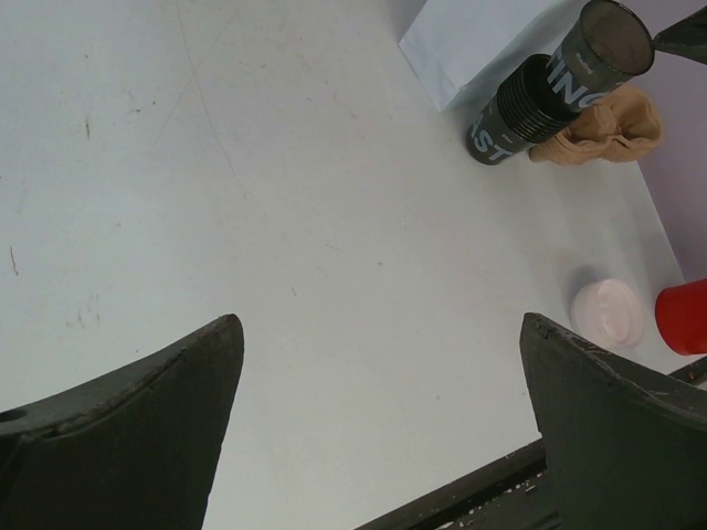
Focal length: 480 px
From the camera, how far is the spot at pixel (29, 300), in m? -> Estimated at 0.413 meters.
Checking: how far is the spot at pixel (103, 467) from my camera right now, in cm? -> Roughly 7.9 centimeters from the viewpoint.
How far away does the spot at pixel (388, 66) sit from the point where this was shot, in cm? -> 62.3 centimeters.
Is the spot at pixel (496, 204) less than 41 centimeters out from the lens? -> no
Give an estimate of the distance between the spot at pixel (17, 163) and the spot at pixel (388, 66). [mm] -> 426 millimeters or so.
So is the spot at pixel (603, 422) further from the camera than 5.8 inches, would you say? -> no
